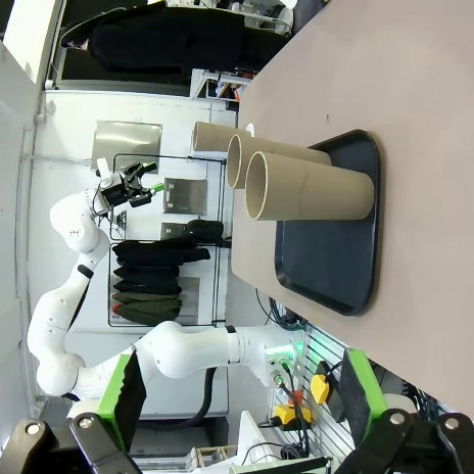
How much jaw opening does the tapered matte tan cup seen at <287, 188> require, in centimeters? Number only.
7.1
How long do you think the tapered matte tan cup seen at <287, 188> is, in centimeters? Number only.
17.1
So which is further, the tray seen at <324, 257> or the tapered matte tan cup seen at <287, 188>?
tray
